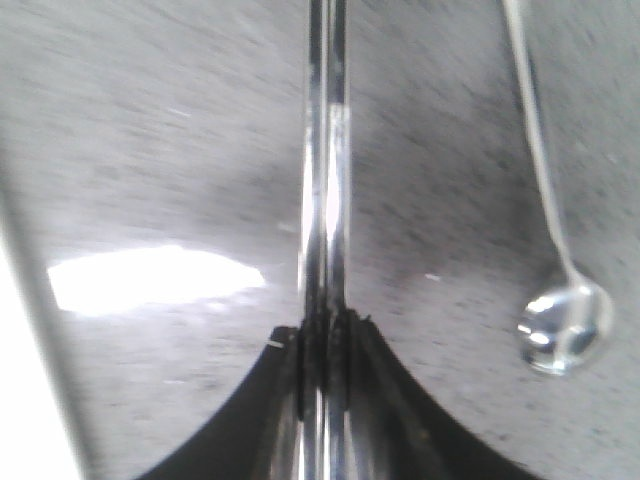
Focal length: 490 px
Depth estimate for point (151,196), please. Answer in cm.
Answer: 17.8 cm
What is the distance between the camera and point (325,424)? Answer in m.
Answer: 0.100 m
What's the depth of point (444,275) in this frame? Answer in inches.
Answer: 7.5 in
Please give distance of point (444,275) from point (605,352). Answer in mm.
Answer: 74 mm
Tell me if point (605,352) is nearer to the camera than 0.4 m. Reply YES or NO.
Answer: YES
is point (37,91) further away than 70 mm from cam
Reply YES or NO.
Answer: YES
